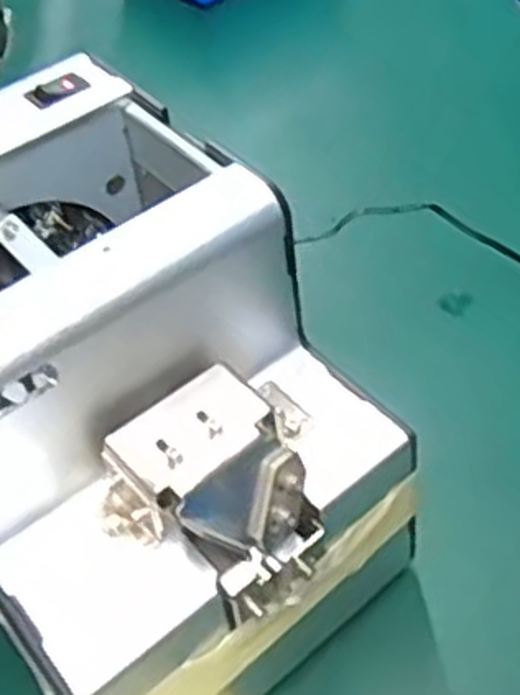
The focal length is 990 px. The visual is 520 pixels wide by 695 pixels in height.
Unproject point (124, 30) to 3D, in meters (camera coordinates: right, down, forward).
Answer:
(-0.095, -0.220, 0.672)

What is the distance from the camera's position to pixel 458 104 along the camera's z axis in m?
0.578

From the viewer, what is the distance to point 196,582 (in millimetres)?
291

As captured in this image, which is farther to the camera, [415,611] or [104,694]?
[415,611]

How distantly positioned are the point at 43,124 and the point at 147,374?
0.322 ft

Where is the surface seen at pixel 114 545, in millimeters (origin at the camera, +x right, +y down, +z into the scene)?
(-42, 58, 300)

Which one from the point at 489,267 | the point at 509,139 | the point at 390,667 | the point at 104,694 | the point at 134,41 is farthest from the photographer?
the point at 134,41

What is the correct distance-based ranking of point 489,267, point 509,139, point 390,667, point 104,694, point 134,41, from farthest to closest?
point 134,41 > point 509,139 > point 489,267 > point 390,667 > point 104,694

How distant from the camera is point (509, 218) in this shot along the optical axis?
0.546 metres

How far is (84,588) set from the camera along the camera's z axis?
292mm

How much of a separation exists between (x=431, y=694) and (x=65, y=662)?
0.424 ft

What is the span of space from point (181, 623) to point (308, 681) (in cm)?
8.0

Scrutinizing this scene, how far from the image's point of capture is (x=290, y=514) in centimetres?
29.5

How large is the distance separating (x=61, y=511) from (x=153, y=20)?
47.0 centimetres

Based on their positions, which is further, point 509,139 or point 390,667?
point 509,139

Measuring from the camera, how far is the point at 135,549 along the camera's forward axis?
0.982 ft

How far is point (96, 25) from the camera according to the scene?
0.674 m

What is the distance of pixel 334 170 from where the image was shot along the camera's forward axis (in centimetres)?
58.5

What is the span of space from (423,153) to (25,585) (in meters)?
0.370

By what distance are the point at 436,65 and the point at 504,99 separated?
56 mm

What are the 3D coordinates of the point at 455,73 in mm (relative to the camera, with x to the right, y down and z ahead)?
(120, -168, 587)

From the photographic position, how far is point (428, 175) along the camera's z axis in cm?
56.5

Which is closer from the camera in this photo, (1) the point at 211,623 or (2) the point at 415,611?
(1) the point at 211,623
